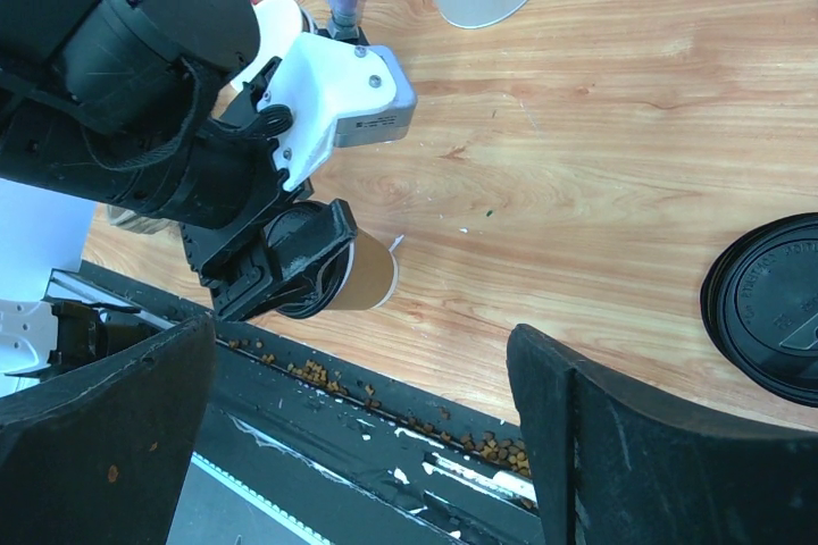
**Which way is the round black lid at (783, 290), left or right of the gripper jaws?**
right

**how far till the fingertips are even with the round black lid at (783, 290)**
6 centimeters

